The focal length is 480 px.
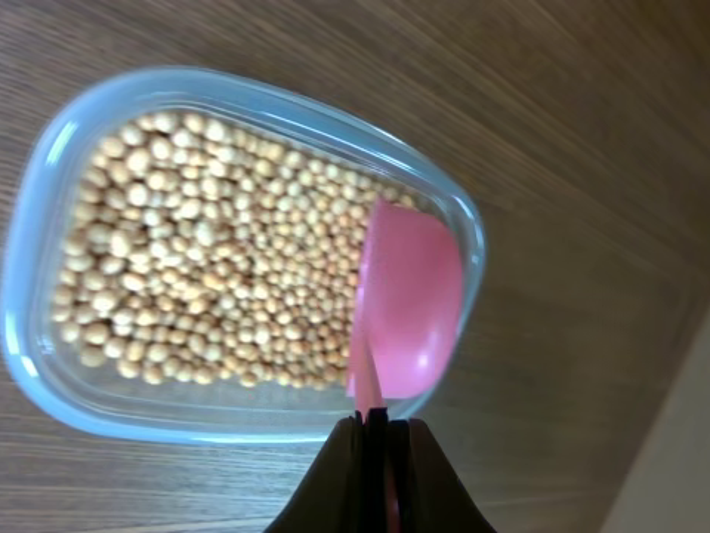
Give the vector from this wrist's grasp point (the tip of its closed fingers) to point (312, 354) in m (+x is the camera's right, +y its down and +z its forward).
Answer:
(-0.023, 0.004, 0.116)

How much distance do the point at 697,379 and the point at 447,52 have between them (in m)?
0.434

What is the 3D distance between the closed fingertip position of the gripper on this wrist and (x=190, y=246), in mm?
107

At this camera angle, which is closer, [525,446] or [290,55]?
[290,55]

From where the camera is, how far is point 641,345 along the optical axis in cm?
42.2

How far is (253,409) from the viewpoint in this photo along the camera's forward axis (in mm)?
186

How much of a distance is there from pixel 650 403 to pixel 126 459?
46.8 centimetres

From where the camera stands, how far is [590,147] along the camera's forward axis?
31.4cm

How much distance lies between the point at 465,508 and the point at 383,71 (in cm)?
21.5

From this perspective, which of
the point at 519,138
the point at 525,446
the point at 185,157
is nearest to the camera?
the point at 185,157

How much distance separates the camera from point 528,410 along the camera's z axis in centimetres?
37.4

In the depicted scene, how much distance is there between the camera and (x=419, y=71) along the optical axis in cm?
24.2

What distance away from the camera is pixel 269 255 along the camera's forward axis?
191 mm

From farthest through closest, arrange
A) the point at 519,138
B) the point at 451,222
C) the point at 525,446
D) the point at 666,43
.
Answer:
the point at 525,446 → the point at 666,43 → the point at 519,138 → the point at 451,222

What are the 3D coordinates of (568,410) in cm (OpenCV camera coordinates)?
(18.3, 12.4, 39.9)

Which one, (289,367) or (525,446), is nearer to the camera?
(289,367)

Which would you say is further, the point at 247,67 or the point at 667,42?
the point at 667,42

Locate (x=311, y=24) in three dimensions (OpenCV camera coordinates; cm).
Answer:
(-1.9, -10.7, 21.3)

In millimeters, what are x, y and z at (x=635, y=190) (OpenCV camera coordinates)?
(212, -58, 349)

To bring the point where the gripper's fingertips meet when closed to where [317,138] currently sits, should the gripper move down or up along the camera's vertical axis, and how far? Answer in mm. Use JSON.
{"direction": "up", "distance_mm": 77}

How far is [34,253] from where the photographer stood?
0.133 m

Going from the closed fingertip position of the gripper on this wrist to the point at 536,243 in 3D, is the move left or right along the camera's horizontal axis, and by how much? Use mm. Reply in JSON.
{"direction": "right", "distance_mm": 118}

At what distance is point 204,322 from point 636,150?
12.61 inches

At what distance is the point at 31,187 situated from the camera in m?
0.128

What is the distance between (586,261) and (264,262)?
0.862 ft

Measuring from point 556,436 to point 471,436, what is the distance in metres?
0.105

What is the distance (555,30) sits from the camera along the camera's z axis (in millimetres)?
272
